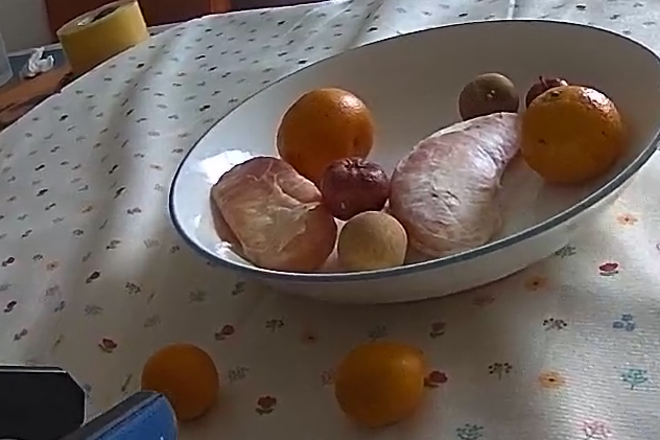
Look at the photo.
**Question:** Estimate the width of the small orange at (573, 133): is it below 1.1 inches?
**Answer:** no

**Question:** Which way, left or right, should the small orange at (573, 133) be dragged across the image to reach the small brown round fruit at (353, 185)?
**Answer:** left

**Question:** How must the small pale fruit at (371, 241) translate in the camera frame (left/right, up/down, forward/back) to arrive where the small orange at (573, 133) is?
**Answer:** 2.9 inches to the right; 1.6 inches up; 0.8 inches forward

